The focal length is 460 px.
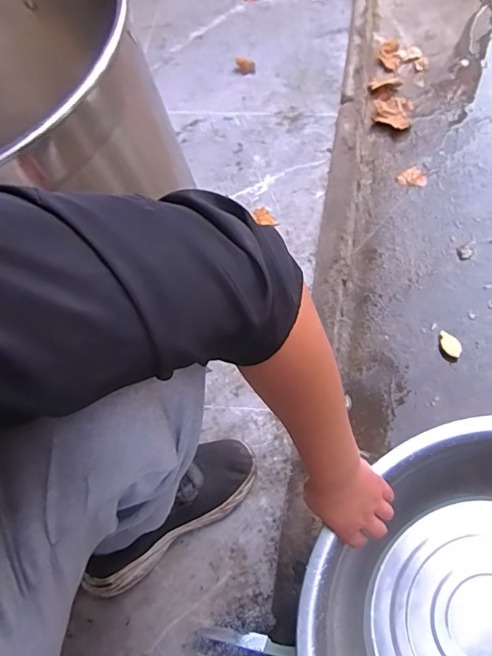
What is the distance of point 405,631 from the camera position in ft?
1.837

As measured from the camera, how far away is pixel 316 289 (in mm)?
836

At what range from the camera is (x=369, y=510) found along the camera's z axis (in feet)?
1.573

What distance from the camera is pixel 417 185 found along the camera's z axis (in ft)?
3.276

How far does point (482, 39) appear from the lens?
3.975 ft

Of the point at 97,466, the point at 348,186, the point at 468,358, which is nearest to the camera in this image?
the point at 97,466

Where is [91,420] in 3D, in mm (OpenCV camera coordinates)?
(-87, 58, 286)

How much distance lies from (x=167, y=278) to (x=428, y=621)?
0.612 m

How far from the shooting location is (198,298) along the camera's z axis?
254mm

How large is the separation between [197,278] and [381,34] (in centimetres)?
130.7

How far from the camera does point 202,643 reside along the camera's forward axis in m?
0.558

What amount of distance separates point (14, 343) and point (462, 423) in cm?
50.7

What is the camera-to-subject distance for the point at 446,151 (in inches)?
41.02

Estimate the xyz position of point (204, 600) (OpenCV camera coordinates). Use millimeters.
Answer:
(-60, 386, 604)

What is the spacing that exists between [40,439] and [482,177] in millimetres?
1012

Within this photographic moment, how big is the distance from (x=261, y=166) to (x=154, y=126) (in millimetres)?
460

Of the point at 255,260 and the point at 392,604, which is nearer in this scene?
the point at 255,260

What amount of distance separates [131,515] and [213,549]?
0.747 feet

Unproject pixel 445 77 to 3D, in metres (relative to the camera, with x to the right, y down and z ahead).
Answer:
(0.483, -0.571, 1.159)

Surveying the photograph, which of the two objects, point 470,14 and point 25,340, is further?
point 470,14

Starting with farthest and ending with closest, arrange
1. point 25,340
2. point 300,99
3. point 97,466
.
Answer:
point 300,99, point 97,466, point 25,340

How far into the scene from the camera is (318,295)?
82.5 cm
